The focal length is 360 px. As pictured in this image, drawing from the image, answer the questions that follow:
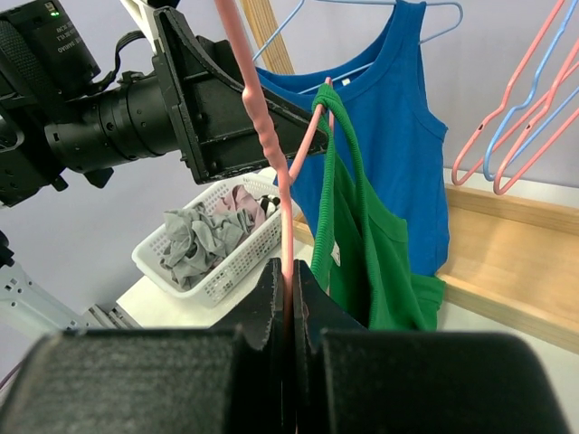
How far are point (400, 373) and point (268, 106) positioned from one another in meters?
0.210

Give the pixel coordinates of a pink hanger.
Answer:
(256, 108)

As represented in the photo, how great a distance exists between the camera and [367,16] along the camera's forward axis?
725 mm

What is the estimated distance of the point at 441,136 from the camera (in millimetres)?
561

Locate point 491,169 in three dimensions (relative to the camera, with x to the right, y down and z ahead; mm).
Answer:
(443, -115, 784)

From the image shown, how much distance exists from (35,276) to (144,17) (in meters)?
0.772

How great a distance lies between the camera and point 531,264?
598mm

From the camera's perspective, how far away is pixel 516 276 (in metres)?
0.591

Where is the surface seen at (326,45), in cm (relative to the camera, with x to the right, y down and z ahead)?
(7.9, -41.7, 83.8)

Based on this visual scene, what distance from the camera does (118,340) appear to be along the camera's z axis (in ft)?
0.110

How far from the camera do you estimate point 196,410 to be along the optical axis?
0.097ft

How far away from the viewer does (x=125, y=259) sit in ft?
3.009

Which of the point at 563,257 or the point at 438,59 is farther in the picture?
the point at 438,59

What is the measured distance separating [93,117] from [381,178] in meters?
0.453

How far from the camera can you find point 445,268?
64.7cm

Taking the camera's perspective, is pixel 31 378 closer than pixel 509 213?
Yes

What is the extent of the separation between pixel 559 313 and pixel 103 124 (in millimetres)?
637

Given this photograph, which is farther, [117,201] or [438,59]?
[117,201]
